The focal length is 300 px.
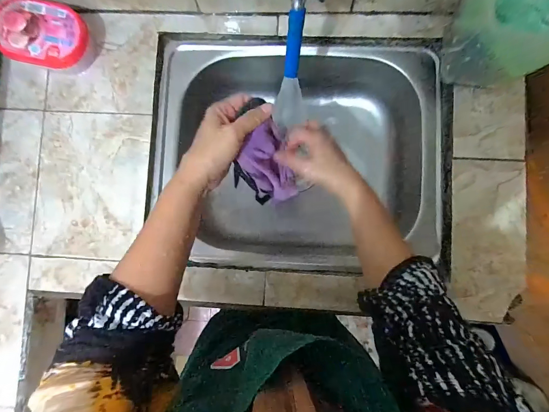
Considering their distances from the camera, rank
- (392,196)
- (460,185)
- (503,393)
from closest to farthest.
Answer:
1. (503,393)
2. (460,185)
3. (392,196)

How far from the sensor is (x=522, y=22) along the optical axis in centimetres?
38.9

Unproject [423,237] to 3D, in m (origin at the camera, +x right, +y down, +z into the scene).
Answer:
(0.246, 0.051, 0.492)

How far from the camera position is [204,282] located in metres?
0.483

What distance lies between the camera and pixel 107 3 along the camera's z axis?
49.2 cm

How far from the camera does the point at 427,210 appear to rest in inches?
19.34

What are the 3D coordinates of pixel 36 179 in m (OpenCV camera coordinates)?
(-0.411, -0.047, 0.514)

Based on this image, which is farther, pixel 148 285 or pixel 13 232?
pixel 13 232

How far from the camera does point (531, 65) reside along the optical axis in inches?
16.09

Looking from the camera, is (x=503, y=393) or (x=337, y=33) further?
(x=337, y=33)

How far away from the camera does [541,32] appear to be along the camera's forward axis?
1.249ft

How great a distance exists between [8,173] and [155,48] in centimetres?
33.4

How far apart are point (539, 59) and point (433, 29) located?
0.161 m

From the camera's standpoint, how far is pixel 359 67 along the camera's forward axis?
589mm

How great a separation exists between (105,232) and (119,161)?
12.2 centimetres

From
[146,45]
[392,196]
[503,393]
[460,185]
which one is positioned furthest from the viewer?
[392,196]

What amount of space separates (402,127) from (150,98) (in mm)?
463

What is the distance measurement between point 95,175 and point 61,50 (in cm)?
20.4

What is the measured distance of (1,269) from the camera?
19.81 inches

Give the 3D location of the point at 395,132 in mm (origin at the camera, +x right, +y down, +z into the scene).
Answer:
(236, -143, 580)

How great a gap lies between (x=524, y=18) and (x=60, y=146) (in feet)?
2.362

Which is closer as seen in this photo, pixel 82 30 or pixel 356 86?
pixel 82 30

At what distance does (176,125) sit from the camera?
0.536 m
